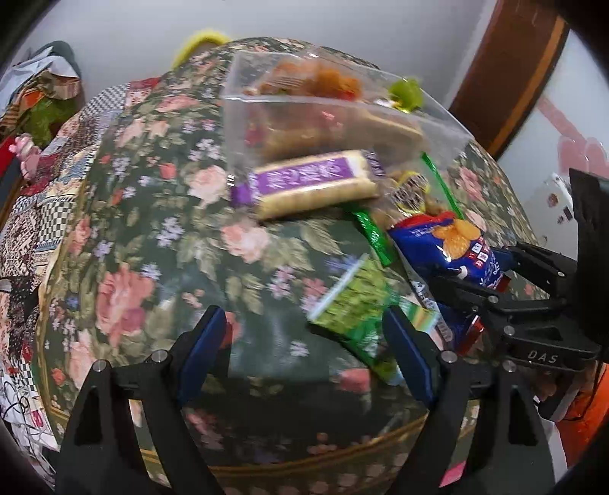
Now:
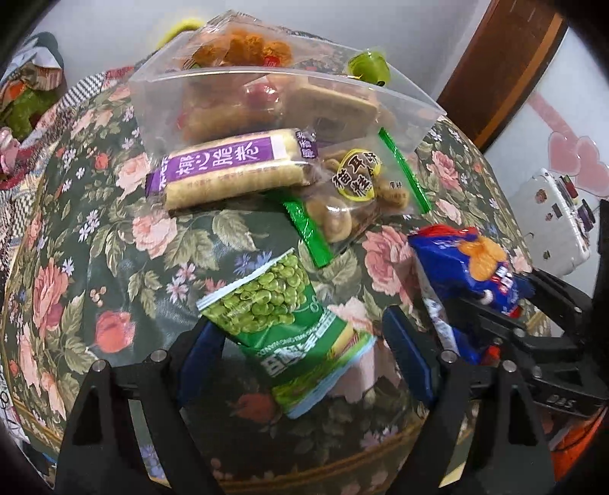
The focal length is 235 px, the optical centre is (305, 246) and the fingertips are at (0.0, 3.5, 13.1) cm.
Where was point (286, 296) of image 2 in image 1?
[373, 294]
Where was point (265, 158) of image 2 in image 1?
[347, 176]
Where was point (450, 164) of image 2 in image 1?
[474, 178]
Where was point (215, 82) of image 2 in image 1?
[294, 108]
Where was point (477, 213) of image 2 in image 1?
[498, 220]
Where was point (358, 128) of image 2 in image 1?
[406, 152]
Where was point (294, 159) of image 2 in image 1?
[369, 177]
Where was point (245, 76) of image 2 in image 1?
[324, 106]
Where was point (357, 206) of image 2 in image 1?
[413, 217]
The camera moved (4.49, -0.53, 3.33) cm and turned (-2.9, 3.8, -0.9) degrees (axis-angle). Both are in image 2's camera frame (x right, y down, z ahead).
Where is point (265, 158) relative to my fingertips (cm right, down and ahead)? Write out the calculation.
Same point in image 1: (347, 176)
Lens distortion: small
With the camera's turn undone = (347, 176) rotated by (2.9, -3.8, 0.9) degrees = (333, 164)
Disparity in x = 333 − 265 = 68 px
Pixels from centre = 333 − 305 = 28 px
Depth = (focal length × move right − pixels from centre × move ahead) ÷ disparity = (235 × 4.49 − 28 × 3.33) ÷ 68 = (1055.15 − 93.24) ÷ 68 = 961.91 ÷ 68 = 14.1 cm
Right of the camera ≈ -2.6 cm
Down from the camera ≈ -5.6 cm
From the fingertips = (right, down, depth) − fingertips = (-2.6, -5.6, 14.1) − (0.0, 3.5, 13.1) = (-2.6, -9.1, 1.0) cm
Between the fingers? no
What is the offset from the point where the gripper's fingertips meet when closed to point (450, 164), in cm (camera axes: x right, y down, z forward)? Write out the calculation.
Same point in image 1: (474, 178)
Lens distortion: too large to triangulate
Depth by eye ≈ 24.5 cm
Right of the camera ≈ 18.6 cm
Down from the camera ≈ -10.5 cm
From the fingertips = (right, down, depth) − fingertips = (18.6, -10.5, 24.5) − (0.0, 3.5, 13.1) = (18.6, -14.0, 11.4) cm
Between the fingers? no
